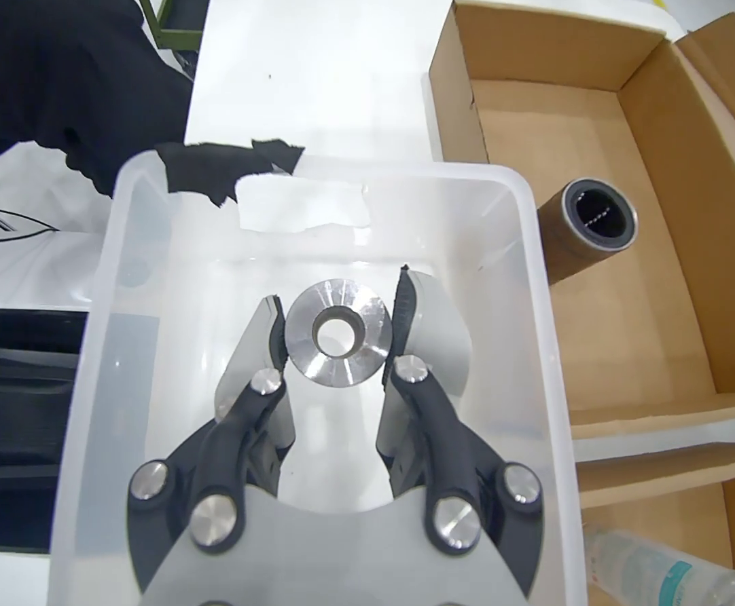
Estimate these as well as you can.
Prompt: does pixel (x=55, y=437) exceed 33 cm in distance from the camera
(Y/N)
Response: Y

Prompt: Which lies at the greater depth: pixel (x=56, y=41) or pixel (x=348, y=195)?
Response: pixel (x=56, y=41)

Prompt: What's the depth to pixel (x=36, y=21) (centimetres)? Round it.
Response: 23 cm

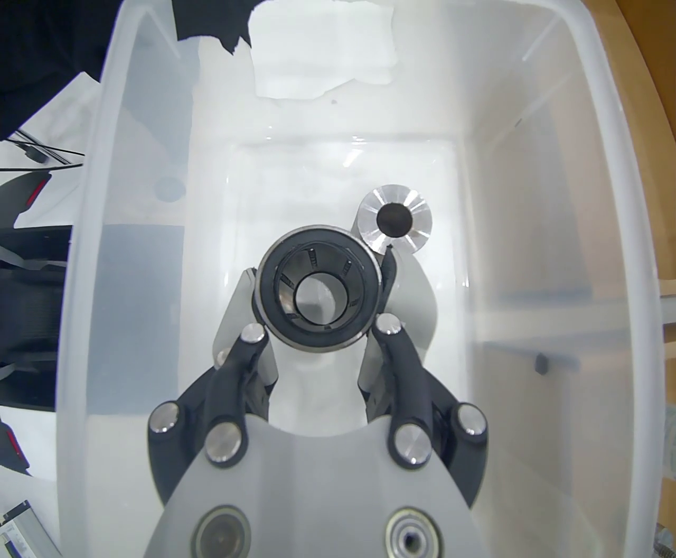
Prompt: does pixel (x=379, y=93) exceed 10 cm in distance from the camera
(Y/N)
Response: Y

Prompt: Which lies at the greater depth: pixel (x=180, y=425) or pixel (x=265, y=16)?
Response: pixel (x=265, y=16)

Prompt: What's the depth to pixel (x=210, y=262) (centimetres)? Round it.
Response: 17 cm

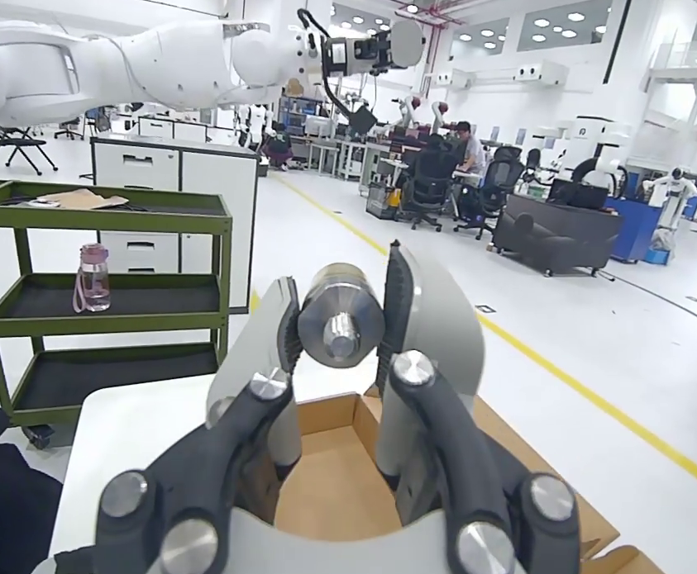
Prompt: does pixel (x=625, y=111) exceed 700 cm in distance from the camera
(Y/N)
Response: N

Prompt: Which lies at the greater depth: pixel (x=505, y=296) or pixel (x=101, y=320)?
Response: pixel (x=505, y=296)

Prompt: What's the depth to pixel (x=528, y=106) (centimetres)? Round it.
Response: 577 cm

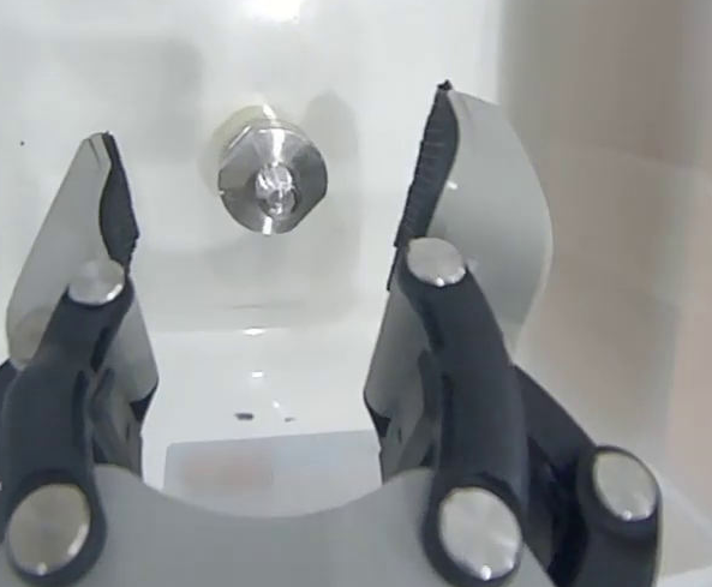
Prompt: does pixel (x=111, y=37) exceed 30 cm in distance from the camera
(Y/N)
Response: N

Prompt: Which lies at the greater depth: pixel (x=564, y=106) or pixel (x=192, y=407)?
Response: pixel (x=192, y=407)

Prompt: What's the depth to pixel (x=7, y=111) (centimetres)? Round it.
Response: 15 cm

